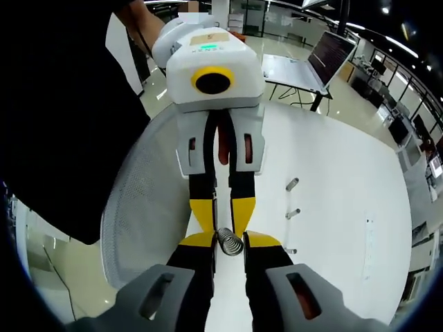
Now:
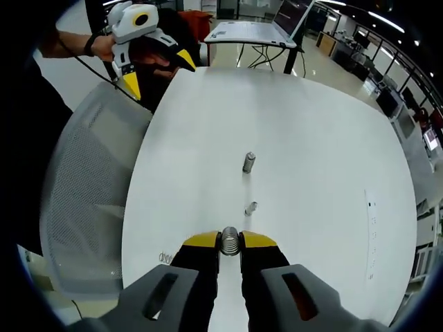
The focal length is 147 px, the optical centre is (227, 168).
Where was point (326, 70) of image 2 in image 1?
[343, 97]
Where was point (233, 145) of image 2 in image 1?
[279, 170]
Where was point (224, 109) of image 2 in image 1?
[271, 141]
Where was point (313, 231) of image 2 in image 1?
[326, 233]
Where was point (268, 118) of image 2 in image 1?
[301, 152]
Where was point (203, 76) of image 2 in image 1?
hidden
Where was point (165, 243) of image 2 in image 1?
hidden
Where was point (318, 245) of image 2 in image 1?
[329, 243]
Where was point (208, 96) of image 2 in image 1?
hidden
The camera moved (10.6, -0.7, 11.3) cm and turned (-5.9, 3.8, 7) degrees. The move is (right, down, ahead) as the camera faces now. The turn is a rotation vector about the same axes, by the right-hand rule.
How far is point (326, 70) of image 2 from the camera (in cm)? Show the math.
In image 1: (343, 97)
Lens distortion: too large to triangulate
Estimated depth ≈ 205.5 cm
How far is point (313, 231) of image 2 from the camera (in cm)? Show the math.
In image 1: (326, 233)
Lens distortion: too large to triangulate
Estimated depth ≈ 22.5 cm
